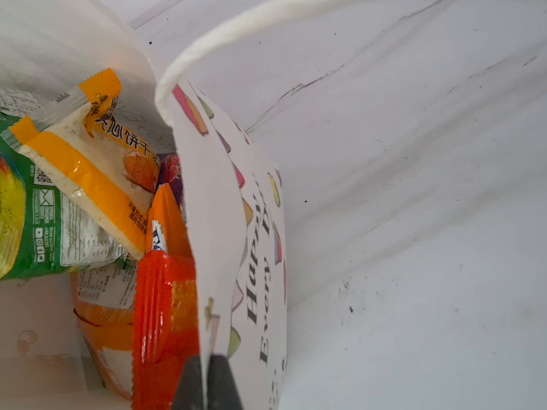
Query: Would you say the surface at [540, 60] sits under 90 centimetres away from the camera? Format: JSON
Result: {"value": true}
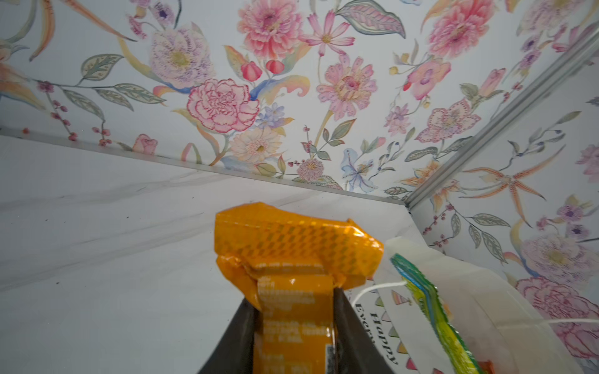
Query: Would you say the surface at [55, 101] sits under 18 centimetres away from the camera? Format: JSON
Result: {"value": false}
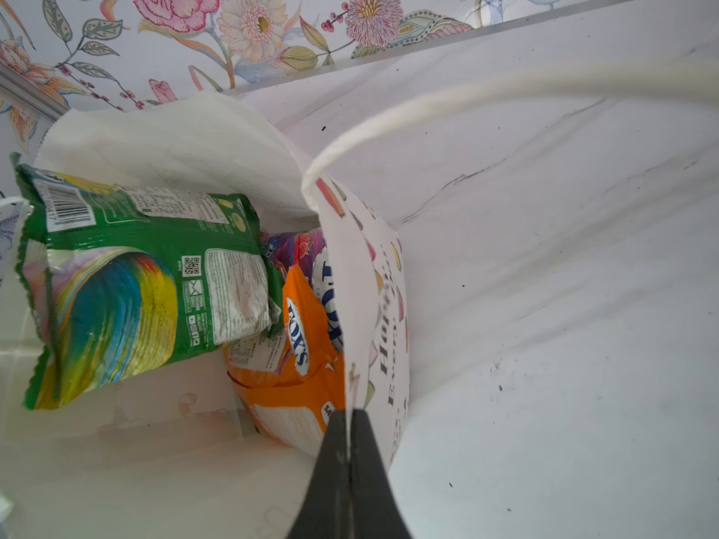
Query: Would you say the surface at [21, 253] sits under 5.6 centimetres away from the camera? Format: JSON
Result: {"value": false}
